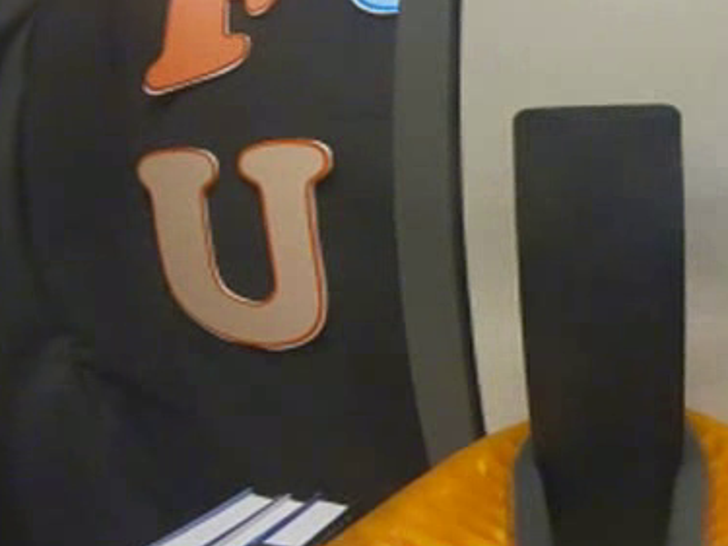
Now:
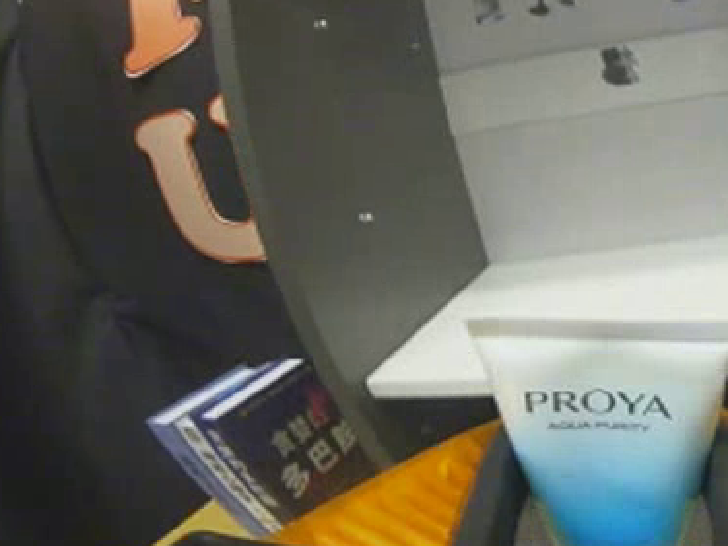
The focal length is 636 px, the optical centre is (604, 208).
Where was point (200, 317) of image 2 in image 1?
[177, 384]
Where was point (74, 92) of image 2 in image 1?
[79, 96]
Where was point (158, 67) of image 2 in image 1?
[187, 88]
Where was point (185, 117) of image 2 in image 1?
[205, 159]
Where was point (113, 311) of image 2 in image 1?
[77, 354]
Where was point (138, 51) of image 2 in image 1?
[166, 63]
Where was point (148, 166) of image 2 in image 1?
[147, 207]
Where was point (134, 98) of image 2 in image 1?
[147, 120]
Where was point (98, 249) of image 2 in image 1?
[72, 282]
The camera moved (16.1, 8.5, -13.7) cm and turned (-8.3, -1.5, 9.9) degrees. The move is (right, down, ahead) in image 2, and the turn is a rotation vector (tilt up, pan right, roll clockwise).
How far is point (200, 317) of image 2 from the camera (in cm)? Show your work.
Match in image 1: (177, 384)
Lens distortion: too large to triangulate
Depth: about 101.1 cm
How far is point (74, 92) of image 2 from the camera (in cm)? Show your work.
Match in image 1: (79, 96)
Lens distortion: too large to triangulate
Depth: about 93.6 cm
